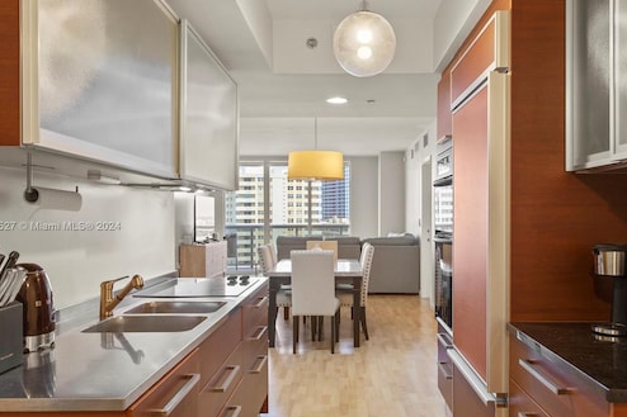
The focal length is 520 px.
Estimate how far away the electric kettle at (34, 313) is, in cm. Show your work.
Opposite edges: (30, 262), (42, 350)
Real span ≈ 26.6 cm
Span in pixels = √((42 - 30)² + (350 - 262)²) = 89 px
Distance = focal length × real span / span in pixels = 520 × 26.6 / 89 = 155.4 cm
